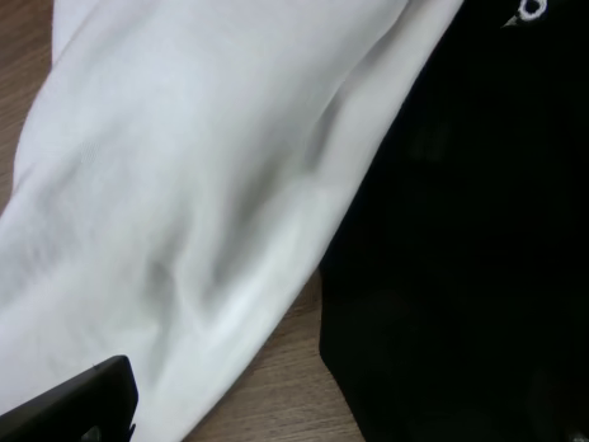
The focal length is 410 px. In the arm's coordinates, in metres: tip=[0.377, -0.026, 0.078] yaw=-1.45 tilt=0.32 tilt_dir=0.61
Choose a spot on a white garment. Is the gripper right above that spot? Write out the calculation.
White garment: at (98, 274)
Spot straight below the gripper: (372, 279)
Offset right in the image ≈ -0.130 m
Offset up in the image ≈ -0.002 m
Image right, in the arm's axes = (cos(yaw), sin(yaw)) = (cos(-1.45), sin(-1.45)) = (0.121, -0.993)
Image up, in the arm's axes = (-sin(yaw), cos(yaw)) = (0.993, 0.121)
Move = offset right · image right + offset up · image up = -0.130 · (0.121, -0.993) + (-0.002) · (0.993, 0.121) = (-0.018, 0.129) m
Target = tip + move = (0.377, -0.026) + (-0.018, 0.129) = (0.359, 0.103) m
Length of the move = √((-0.018)² + 0.129²) = 0.130 m
Lined up (within 0.02 m)? 0.130 ≥ 0.02, so no
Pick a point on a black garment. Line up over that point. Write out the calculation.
Black garment: at (481, 337)
Spot straight below the gripper: (372, 279)
Offset right in the image ≈ 0.047 m
Offset up in the image ≈ -0.023 m
Image right, in the arm's axes = (cos(yaw), sin(yaw)) = (cos(-1.45), sin(-1.45)) = (0.121, -0.993)
Image up, in the arm's axes = (-sin(yaw), cos(yaw)) = (0.993, 0.121)
Move = offset right · image right + offset up · image up = 0.047 · (0.121, -0.993) + (-0.023) · (0.993, 0.121) = (-0.017, -0.049) m
Target = tip + move = (0.377, -0.026) + (-0.017, -0.049) = (0.360, -0.075) m
Length of the move = √((-0.017)² + (-0.049)²) = 0.052 m
Already lined up (within 0.02 m)? 0.052 ≥ 0.02, so no
